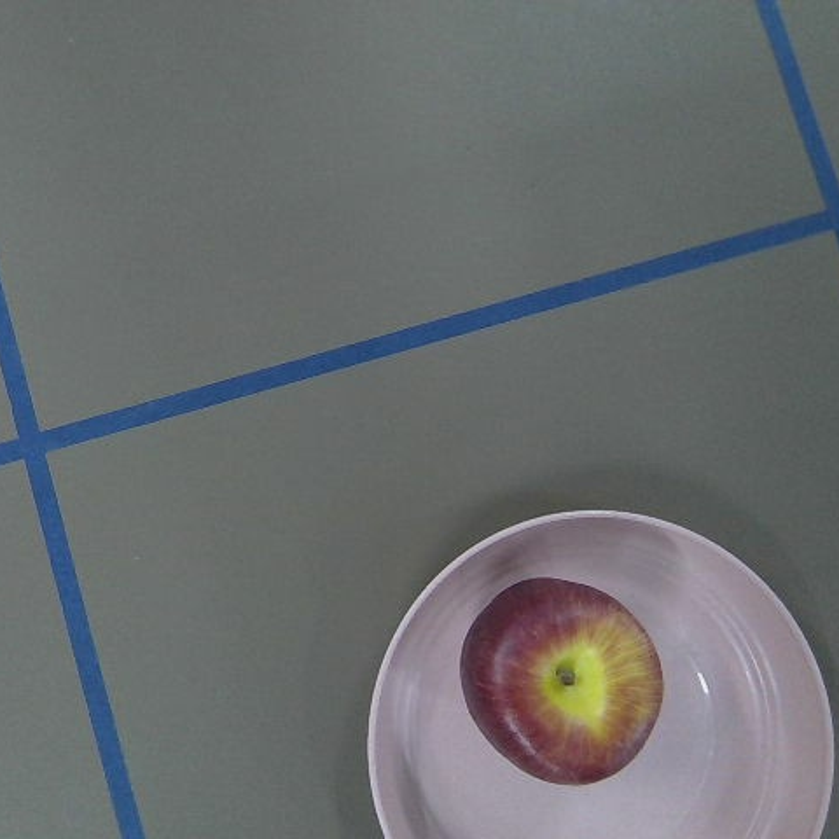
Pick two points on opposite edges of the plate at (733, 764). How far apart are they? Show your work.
True size ~ 19.0 cm
Edges: (380, 674), (818, 674)
Apparent size = 818 - 380 = 438 px
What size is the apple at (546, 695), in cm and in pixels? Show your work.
True size ~ 7.3 cm
Edges: (495, 747), (630, 612)
Apparent size = sqrt((630 - 495)**2 + (747 - 612)**2) = 191 px
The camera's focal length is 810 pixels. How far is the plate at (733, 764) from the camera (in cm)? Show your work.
Depth = focal length * true size / apparent size = 810 * 19.0 / 438 = 35.1 cm
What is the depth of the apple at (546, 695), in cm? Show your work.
Depth = focal length * true size / apparent size = 810 * 7.3 / 191 = 31.0 cm
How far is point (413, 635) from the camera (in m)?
0.358
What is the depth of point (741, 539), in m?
0.380
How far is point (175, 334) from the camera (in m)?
0.387
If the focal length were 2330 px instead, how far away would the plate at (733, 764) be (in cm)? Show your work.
Depth = focal length * true size / apparent size = 2330 * 19.0 / 438 = 101.1 cm
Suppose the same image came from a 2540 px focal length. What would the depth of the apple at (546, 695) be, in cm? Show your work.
Depth = focal length * true size / apparent size = 2540 * 7.3 / 191 = 97.1 cm
